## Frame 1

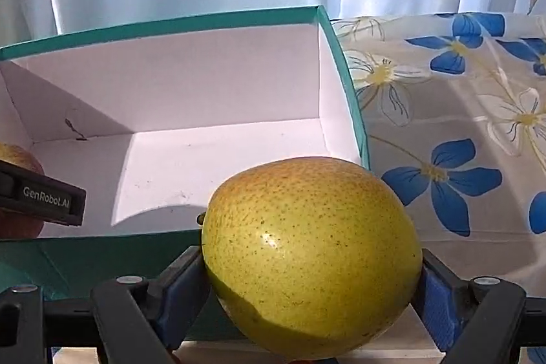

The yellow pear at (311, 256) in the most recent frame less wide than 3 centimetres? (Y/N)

N

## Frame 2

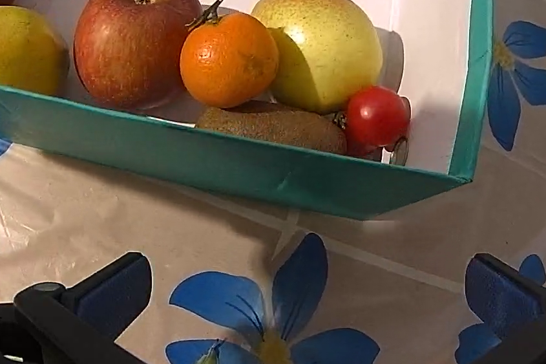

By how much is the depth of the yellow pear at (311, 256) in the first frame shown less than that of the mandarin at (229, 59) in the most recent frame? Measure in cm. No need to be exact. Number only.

8

